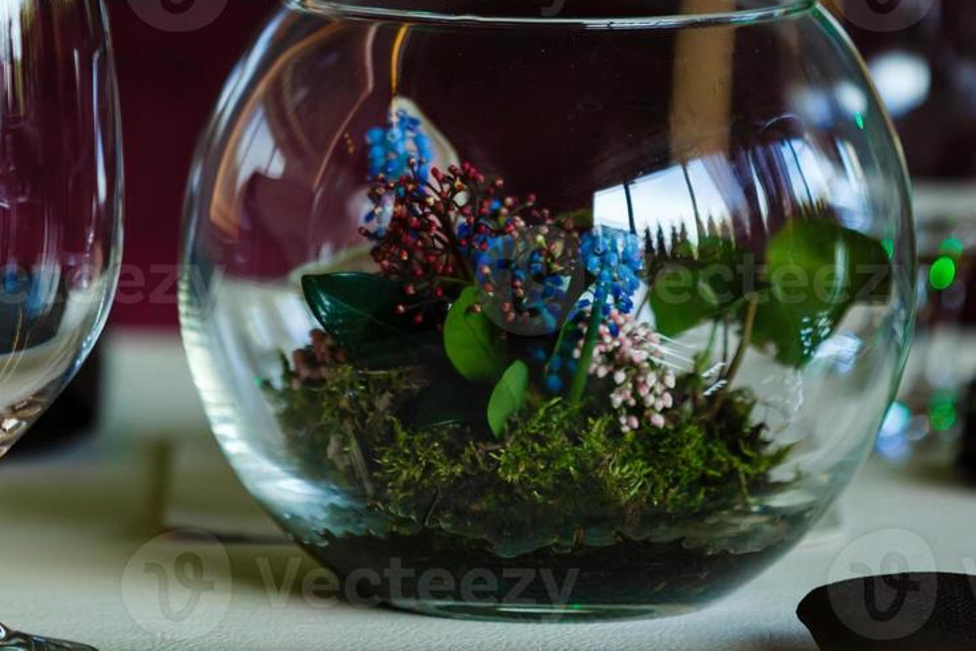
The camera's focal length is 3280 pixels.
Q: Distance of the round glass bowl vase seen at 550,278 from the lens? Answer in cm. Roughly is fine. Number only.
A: 85
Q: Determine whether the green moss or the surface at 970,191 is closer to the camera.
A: green moss
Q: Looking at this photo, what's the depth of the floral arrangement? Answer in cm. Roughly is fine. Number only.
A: 85
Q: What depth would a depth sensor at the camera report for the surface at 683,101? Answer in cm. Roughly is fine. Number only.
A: 87
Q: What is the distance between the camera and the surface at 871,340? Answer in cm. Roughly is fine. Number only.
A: 89
